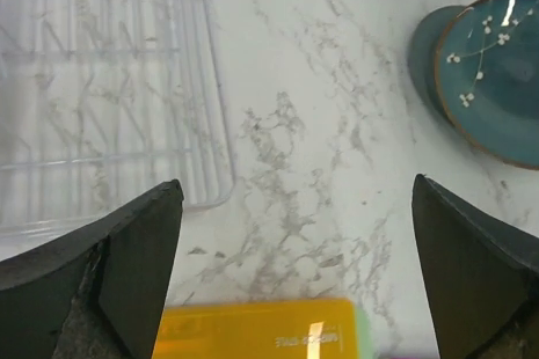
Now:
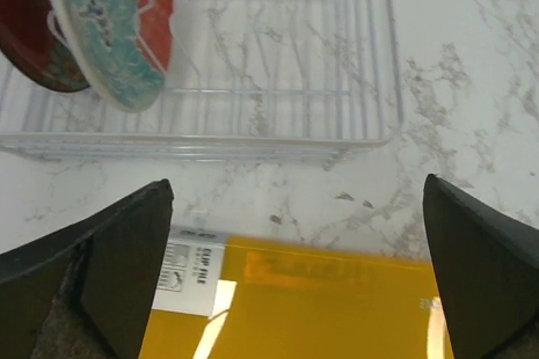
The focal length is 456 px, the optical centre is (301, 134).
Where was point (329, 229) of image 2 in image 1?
[184, 287]
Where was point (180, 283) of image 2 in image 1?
out of view
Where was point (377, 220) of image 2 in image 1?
[230, 269]
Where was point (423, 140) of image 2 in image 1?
[266, 185]
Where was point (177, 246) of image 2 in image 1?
hidden
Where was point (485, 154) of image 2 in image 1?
[323, 191]
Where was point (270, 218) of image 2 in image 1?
hidden
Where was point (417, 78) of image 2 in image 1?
[256, 127]
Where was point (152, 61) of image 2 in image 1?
out of view
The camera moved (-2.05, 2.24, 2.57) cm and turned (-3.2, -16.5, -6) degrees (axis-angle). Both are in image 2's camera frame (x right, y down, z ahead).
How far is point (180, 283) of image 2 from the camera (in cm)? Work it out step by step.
Match in image 1: out of view, so can't triangulate
Estimated depth ≈ 33.6 cm
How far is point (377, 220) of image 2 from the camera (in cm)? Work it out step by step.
Match in image 1: (230, 269)
Lens distortion: small
With the camera's turn undone = (230, 269) rotated by (3.2, 16.5, 6) degrees = (350, 240)
Parallax in x = 350 - 377 = -27 px
Pixels from centre = 350 - 301 = 49 px
Depth = (focal length * move right - pixels from centre * move ahead) / parallax = (456 * (-2.05) - 49 * 2.57) / (-27) = (-934.8 - 125.93) / (-27) = -1060.73 / (-27) = 39.3 cm
